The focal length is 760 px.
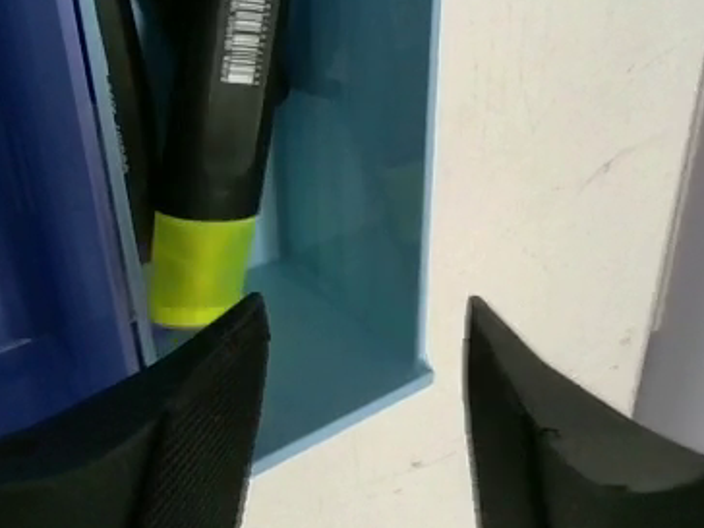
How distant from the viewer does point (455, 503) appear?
1.318 feet

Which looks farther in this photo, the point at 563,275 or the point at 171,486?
the point at 563,275

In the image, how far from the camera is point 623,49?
0.31 meters

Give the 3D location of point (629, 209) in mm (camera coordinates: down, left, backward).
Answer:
(-27, -140, -374)

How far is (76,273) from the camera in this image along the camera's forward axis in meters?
0.17

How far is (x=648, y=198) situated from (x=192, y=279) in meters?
0.26

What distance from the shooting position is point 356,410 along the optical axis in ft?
0.64

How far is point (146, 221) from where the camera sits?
203 millimetres

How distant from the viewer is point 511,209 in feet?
1.04

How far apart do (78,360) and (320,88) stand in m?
0.10

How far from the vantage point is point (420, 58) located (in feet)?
0.54

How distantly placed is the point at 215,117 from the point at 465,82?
11.4 cm

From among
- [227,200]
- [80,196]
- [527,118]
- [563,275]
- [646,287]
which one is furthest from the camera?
[646,287]

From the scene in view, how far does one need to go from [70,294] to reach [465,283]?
0.18m

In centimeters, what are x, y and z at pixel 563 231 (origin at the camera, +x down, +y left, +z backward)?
(-1.5, -9.9, -34.9)

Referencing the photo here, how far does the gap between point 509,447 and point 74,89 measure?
88mm

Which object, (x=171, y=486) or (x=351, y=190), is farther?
(x=351, y=190)

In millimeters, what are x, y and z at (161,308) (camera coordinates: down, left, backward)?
(12, 53, -215)

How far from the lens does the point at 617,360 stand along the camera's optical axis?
0.44m

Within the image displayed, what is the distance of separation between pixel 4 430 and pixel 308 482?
0.15 metres

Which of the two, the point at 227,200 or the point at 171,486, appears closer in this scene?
the point at 171,486

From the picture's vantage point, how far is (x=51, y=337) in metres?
0.21

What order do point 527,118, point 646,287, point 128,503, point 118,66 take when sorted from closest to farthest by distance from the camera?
point 128,503
point 118,66
point 527,118
point 646,287
